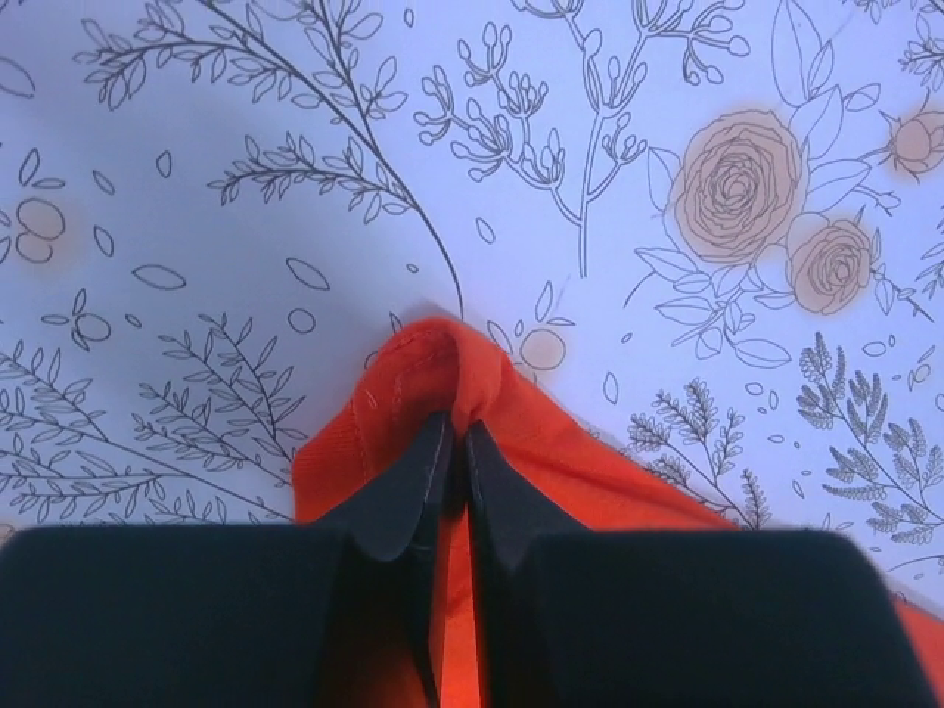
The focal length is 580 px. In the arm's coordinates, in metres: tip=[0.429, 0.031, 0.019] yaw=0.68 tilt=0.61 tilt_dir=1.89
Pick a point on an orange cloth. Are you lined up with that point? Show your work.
Orange cloth: at (437, 365)
Spot straight below the gripper: (455, 429)
Gap right in the image ~ -0.006 m
Gap up in the image ~ 0.019 m
Image right, in the arm's axes = (cos(yaw), sin(yaw)) = (cos(0.68), sin(0.68)) = (0.778, 0.629)
Image up, in the arm's axes = (-sin(yaw), cos(yaw)) = (-0.629, 0.778)
Move = gap right * image right + gap up * image up = -0.006 * (0.778, 0.629) + 0.019 * (-0.629, 0.778) = (-0.017, 0.011) m
New position = tip + move = (0.429, 0.031) + (-0.017, 0.011) = (0.412, 0.042) m
Length of the move = sqrt((-0.017)**2 + 0.011**2) = 0.02025 m
Lined up (within 0.02 m)? 0.02025 >= 0.02, so no
